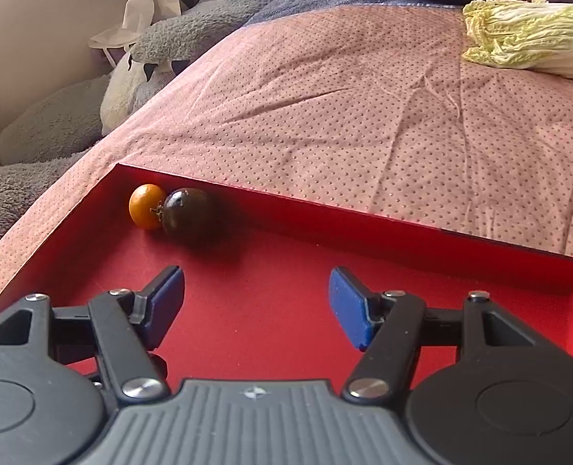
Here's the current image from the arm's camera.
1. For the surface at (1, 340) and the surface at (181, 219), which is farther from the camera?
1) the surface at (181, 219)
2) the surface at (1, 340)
1
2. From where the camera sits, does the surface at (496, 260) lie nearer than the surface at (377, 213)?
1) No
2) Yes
2
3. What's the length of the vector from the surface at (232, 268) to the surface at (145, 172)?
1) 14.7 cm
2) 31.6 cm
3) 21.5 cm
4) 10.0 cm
4
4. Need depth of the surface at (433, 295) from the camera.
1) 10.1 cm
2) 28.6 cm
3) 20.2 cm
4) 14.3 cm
3
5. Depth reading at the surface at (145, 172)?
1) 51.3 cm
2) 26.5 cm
2
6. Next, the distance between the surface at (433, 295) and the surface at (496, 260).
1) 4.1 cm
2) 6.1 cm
1
